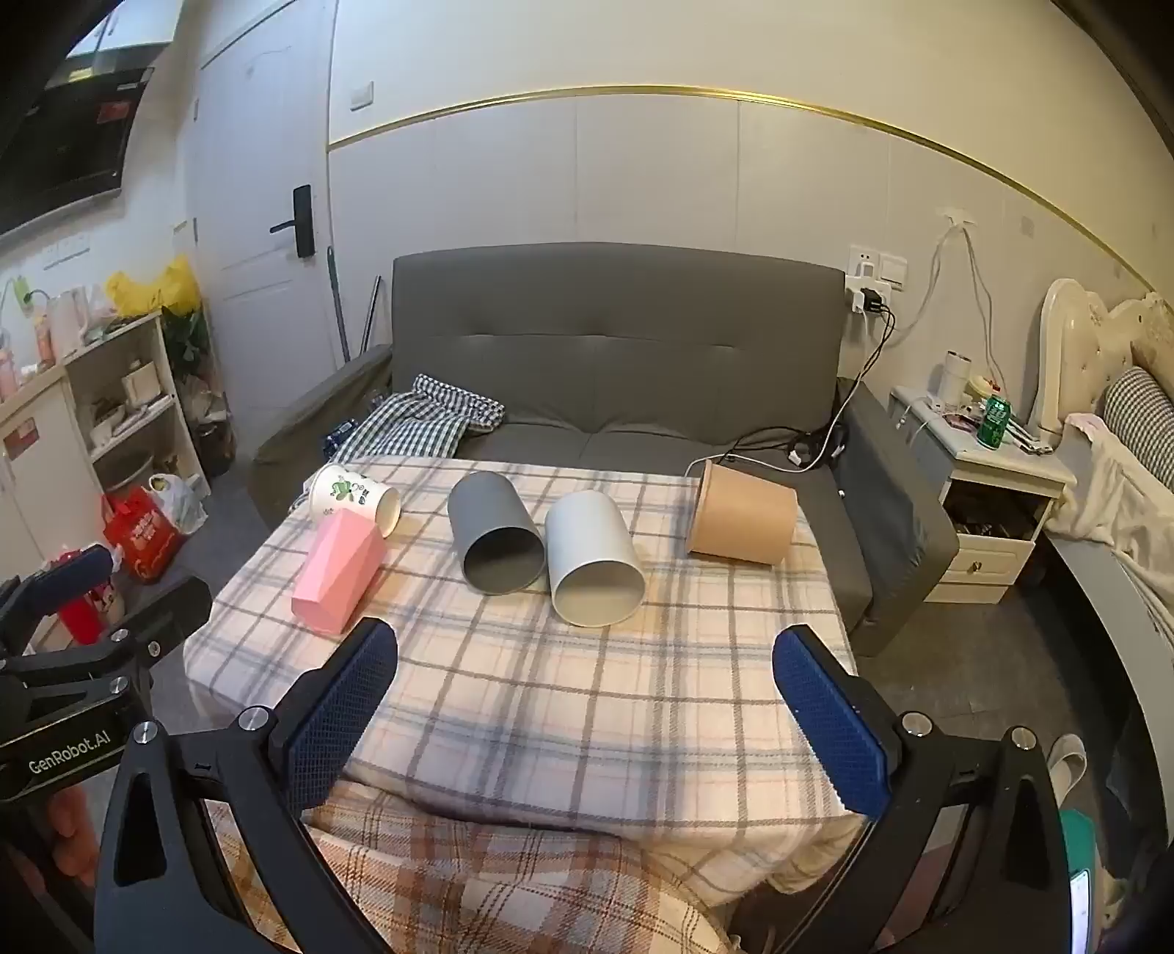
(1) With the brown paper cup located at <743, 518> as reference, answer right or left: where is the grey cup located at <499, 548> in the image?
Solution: Left
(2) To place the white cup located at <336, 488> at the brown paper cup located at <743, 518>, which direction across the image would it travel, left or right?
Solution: Right
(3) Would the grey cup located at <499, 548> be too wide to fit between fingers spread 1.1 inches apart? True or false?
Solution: True
